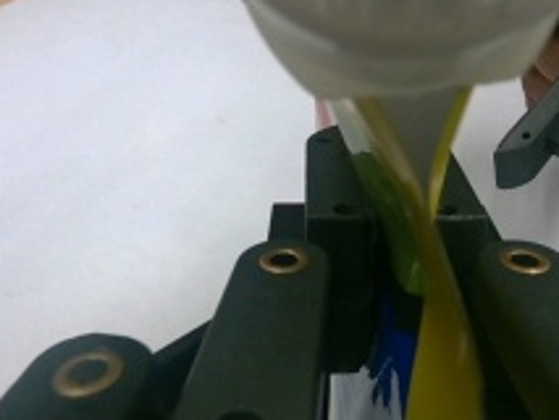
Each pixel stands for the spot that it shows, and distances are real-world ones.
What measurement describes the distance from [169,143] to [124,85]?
8.0 cm

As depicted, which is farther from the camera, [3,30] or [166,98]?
[3,30]

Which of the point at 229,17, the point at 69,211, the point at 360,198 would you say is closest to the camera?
the point at 360,198

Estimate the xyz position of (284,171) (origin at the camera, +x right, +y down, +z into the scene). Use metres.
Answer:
(0.004, -0.022, 0.330)

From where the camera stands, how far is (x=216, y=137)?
35.4 cm

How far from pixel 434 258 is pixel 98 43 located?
0.426m

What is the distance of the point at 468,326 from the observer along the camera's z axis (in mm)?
77

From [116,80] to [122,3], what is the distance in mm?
146

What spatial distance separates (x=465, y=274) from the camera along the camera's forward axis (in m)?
0.083

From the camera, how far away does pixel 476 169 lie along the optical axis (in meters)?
0.335

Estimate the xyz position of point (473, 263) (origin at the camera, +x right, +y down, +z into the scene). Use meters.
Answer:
(0.027, 0.007, 0.077)

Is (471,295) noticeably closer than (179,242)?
Yes

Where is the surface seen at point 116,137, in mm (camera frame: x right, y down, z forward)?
(-97, -44, 352)

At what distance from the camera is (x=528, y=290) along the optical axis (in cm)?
6.9

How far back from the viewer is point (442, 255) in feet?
0.267

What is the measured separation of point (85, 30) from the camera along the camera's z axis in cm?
47.0

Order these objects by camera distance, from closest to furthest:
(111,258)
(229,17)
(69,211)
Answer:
(111,258) < (69,211) < (229,17)

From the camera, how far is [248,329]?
0.067m

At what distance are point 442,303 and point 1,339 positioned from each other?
21.3 cm

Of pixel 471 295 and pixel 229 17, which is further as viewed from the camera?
pixel 229 17

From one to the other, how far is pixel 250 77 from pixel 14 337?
24.4 cm

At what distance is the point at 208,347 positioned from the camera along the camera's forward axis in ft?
0.210

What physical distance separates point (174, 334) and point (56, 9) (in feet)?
1.216
